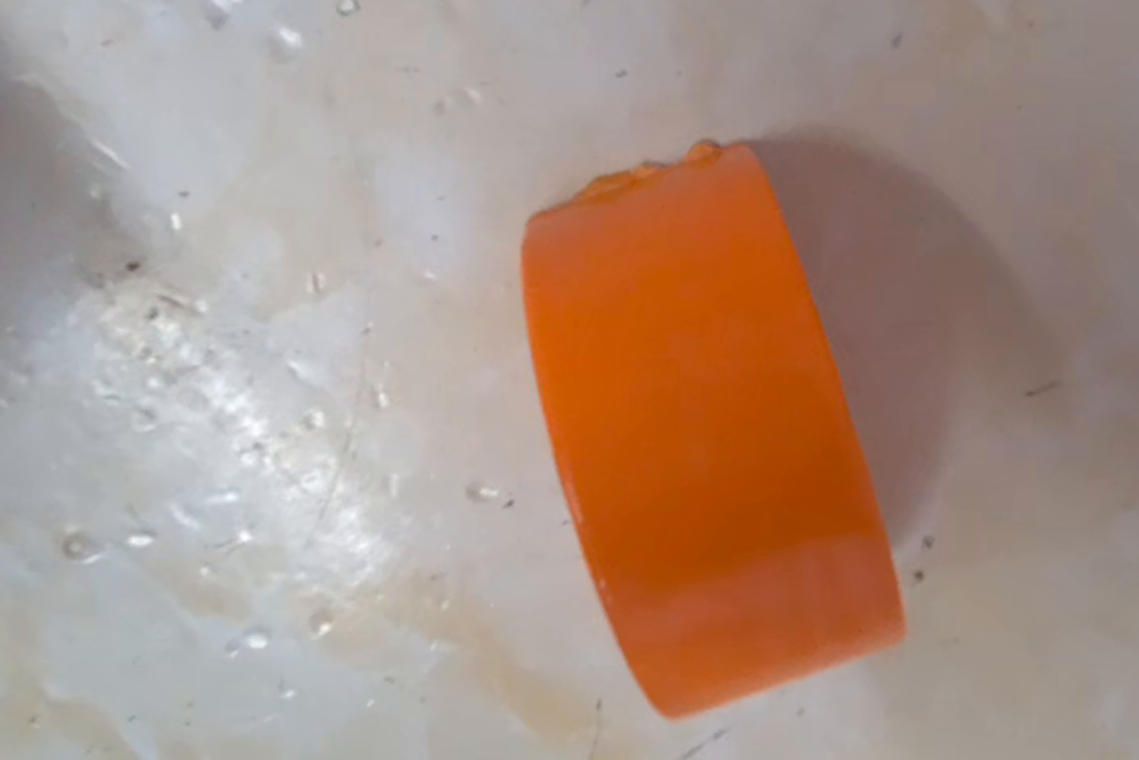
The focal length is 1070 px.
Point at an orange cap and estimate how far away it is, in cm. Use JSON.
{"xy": [706, 443], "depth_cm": 11.4}
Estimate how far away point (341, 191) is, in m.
0.14
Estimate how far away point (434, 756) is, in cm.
16.3
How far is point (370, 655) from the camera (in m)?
0.16
